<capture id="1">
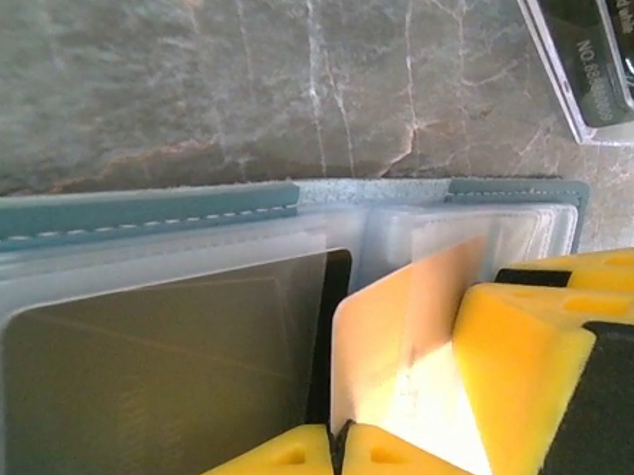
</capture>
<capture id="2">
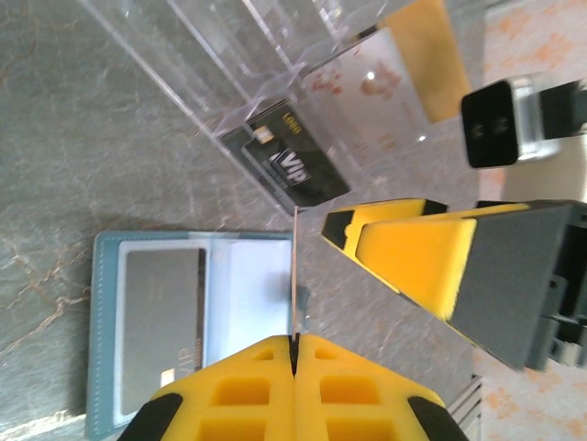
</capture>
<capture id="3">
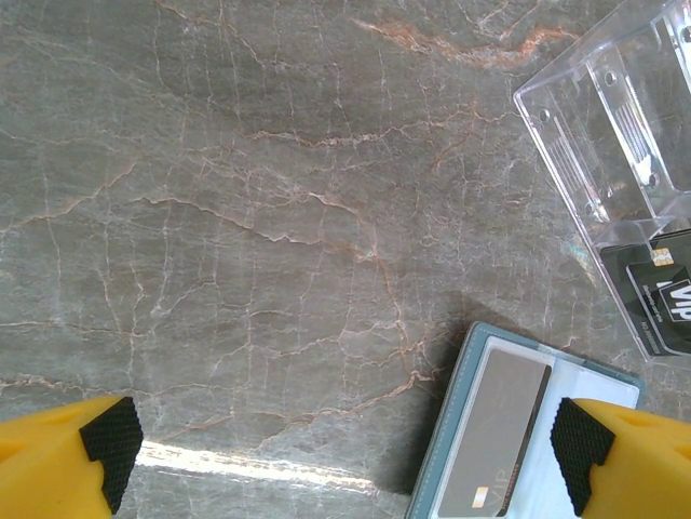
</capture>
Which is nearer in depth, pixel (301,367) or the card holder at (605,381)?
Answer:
pixel (301,367)
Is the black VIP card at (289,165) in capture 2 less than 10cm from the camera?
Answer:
No.
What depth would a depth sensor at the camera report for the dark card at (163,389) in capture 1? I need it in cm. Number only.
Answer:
8.0
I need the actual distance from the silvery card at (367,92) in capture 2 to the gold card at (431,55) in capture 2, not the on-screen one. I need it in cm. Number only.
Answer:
4.5
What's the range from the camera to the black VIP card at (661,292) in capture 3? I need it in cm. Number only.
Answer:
23.9
